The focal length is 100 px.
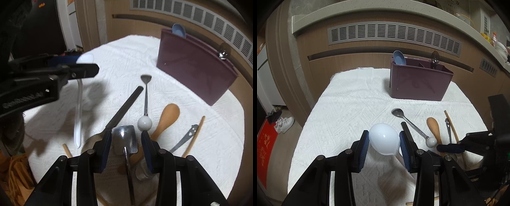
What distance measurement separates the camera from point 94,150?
0.249 feet

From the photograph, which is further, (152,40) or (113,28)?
(113,28)

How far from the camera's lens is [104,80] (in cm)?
20.2

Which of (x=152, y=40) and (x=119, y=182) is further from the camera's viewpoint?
(x=152, y=40)

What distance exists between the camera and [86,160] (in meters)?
0.063

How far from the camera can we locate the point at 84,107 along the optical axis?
0.163 meters

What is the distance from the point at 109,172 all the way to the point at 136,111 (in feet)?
0.334

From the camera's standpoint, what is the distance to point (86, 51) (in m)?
0.571

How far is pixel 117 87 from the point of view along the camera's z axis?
19.0 cm

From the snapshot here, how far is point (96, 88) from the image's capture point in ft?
0.624

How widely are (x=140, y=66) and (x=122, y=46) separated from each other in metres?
0.138

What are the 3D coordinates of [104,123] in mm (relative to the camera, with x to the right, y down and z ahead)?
(-34, 32, 146)

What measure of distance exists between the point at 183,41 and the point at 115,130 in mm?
192

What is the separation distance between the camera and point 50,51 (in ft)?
3.733

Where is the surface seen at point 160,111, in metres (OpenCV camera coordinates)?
(0.058, 0.014, 0.158)

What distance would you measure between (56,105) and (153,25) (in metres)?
0.424

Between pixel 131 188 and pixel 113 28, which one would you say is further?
pixel 113 28

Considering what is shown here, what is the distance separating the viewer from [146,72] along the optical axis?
0.216m

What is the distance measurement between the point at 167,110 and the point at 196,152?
3.47 inches

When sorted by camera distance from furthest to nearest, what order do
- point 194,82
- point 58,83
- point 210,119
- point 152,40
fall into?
1. point 152,40
2. point 194,82
3. point 210,119
4. point 58,83

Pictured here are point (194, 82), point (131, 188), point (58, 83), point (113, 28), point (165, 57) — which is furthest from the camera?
point (113, 28)

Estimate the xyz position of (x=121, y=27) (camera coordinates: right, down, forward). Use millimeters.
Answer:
(-28, -396, 405)

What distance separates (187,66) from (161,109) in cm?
10.6
